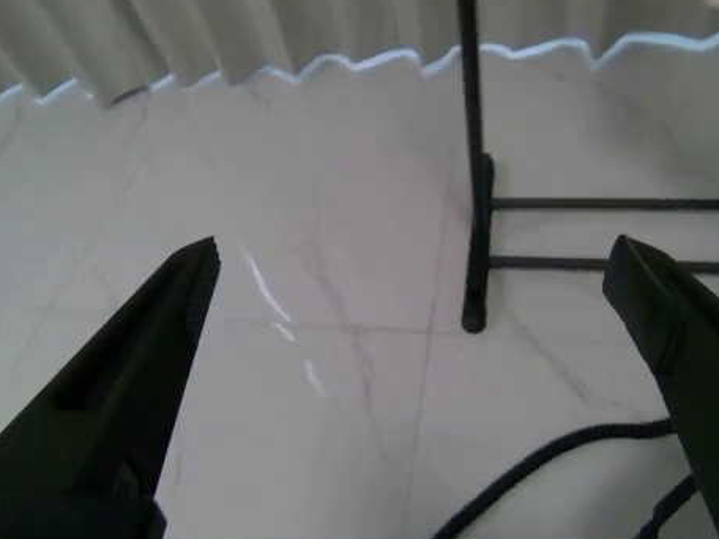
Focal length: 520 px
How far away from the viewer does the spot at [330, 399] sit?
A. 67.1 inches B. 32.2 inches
B
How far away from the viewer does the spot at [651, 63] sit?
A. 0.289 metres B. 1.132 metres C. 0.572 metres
B
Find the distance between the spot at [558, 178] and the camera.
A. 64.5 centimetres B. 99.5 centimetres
B
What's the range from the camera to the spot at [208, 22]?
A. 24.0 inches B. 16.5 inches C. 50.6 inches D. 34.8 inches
C
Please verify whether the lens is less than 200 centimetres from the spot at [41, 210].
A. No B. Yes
B
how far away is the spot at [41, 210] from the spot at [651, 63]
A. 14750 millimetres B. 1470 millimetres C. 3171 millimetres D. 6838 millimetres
B
